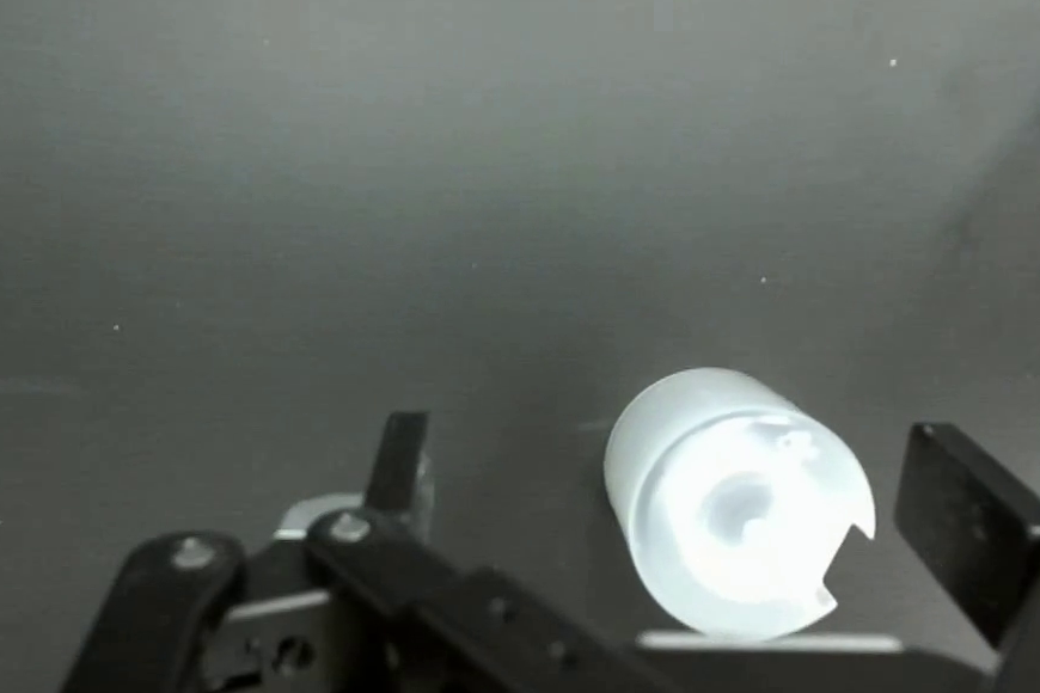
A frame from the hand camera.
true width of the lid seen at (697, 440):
6.7 cm
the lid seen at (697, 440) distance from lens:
21.2 cm
